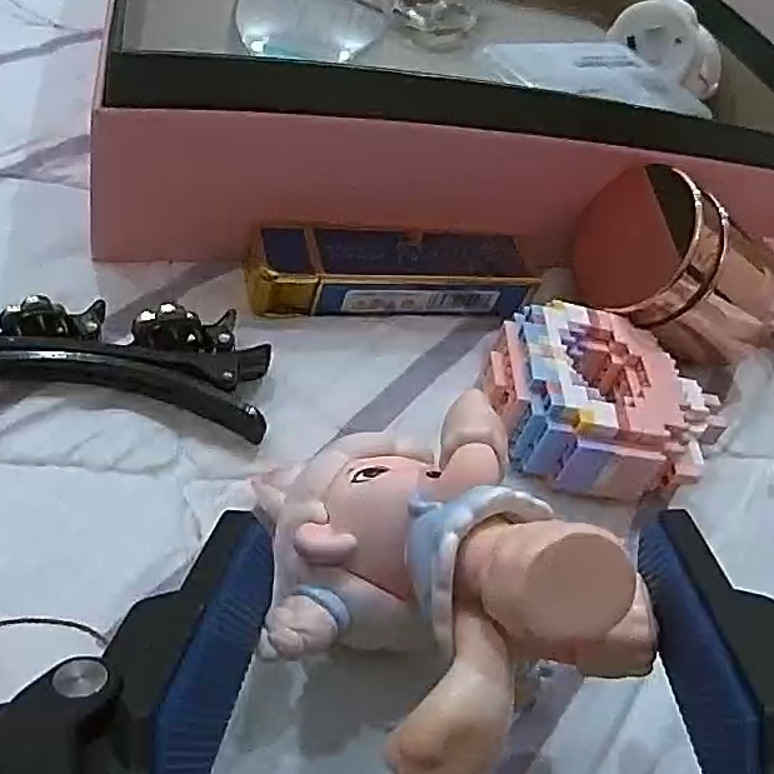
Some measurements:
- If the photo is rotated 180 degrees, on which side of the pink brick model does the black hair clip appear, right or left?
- right
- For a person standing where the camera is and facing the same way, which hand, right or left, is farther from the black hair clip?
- right
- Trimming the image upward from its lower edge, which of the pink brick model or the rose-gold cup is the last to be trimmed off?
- the rose-gold cup
